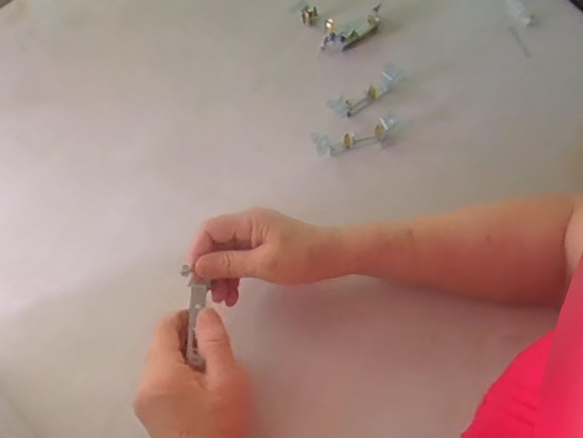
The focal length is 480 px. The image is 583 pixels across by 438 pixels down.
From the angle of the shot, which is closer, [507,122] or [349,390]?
[349,390]

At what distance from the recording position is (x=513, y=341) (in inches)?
17.29

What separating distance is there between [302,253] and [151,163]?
290 mm

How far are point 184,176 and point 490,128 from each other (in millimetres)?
396

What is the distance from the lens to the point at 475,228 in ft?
1.41

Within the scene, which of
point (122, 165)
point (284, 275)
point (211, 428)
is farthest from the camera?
point (122, 165)

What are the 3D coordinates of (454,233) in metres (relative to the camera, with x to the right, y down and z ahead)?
(0.147, 0.013, 0.429)

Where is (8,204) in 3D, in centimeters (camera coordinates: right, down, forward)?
(-36.7, -1.9, 61.6)

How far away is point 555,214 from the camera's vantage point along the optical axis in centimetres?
42.1

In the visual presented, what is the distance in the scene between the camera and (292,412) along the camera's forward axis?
438 mm

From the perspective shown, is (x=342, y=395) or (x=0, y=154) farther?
(x=0, y=154)

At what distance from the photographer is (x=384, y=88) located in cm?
61.0

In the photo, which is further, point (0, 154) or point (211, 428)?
point (0, 154)

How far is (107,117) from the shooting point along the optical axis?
0.64 metres

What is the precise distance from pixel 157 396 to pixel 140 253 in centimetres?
21.7

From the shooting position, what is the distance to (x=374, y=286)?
1.520 feet

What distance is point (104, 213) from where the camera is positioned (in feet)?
1.96

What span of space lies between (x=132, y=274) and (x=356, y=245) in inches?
10.14

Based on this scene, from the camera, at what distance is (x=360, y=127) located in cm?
60.4

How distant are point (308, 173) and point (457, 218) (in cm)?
19.8

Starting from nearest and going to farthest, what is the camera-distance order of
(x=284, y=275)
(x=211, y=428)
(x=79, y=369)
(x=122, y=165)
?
(x=211, y=428) → (x=284, y=275) → (x=79, y=369) → (x=122, y=165)

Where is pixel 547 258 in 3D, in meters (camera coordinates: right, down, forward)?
(0.231, 0.036, 0.430)

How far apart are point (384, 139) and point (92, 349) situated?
39.9 centimetres
